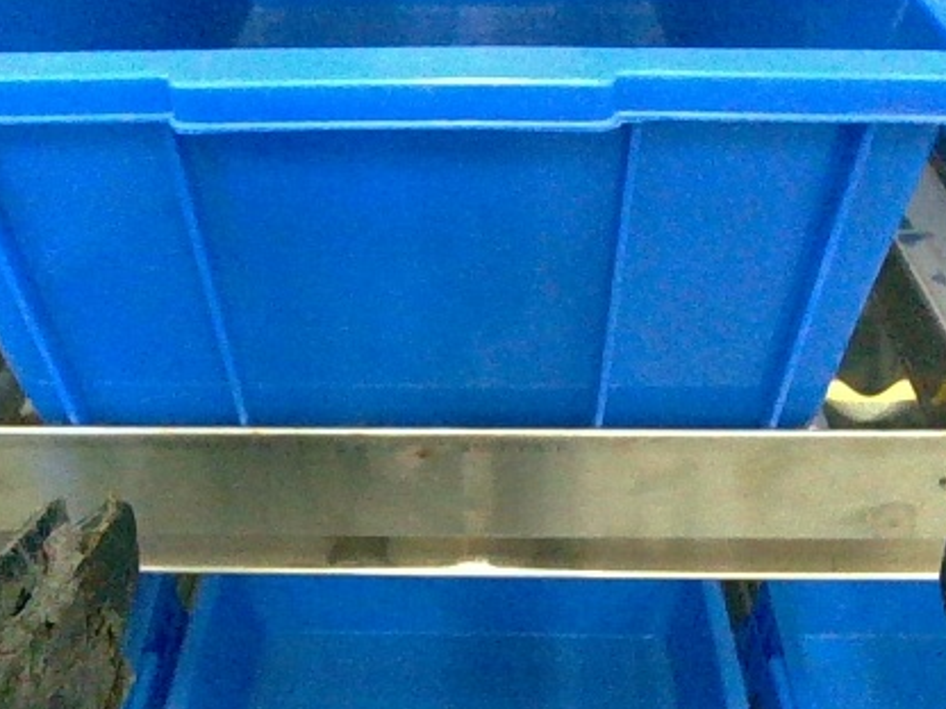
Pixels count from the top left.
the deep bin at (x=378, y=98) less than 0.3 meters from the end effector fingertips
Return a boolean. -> true
